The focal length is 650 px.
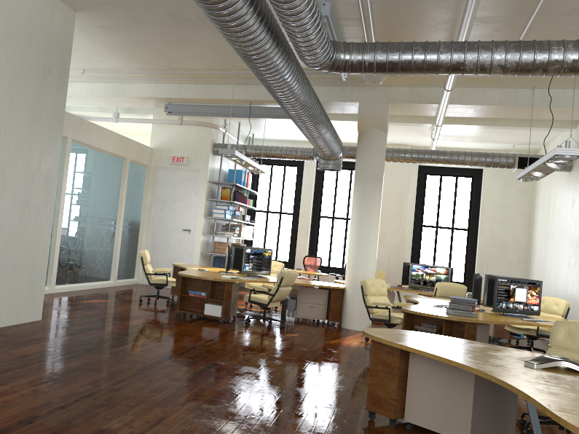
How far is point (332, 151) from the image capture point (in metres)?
13.5

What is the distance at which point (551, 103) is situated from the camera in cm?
1187

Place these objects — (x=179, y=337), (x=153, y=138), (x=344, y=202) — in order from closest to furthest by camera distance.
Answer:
(x=179, y=337) < (x=153, y=138) < (x=344, y=202)

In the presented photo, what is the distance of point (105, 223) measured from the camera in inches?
554

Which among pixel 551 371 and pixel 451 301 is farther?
pixel 451 301

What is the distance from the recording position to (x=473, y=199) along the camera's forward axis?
62.0ft

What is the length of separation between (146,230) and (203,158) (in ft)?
7.72

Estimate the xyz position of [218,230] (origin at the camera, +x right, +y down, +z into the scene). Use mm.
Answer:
(-1902, 369, 17487)

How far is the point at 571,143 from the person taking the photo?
48.2 ft

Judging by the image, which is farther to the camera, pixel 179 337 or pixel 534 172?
pixel 534 172

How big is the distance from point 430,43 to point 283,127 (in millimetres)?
10201

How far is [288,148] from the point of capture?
16.1 metres

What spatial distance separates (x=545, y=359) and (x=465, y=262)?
45.6ft

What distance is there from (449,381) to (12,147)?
544 cm

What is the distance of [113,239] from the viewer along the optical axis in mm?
14561

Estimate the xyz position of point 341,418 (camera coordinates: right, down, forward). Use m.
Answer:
(0.43, 1.74, 5.91)

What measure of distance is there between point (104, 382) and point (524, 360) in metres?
3.48

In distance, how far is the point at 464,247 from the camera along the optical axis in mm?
26553

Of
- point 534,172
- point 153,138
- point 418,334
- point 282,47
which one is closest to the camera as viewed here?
point 418,334

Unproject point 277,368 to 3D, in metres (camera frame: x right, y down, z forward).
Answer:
(-0.16, 1.75, 7.68)

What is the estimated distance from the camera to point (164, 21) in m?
9.07

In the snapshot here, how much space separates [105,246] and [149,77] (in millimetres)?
4086

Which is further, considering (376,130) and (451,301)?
(376,130)
